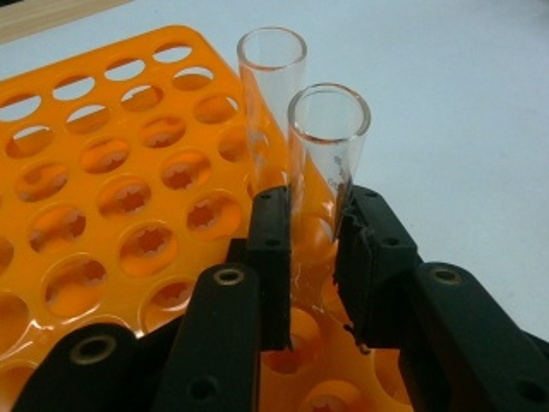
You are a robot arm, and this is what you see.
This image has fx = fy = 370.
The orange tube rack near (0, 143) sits 14.2cm from the camera.
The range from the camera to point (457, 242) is 16.6cm.
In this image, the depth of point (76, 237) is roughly 12.2cm.
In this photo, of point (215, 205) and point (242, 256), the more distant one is point (215, 205).
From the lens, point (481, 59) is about 23.7cm away.
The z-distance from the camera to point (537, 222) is 17.0cm.
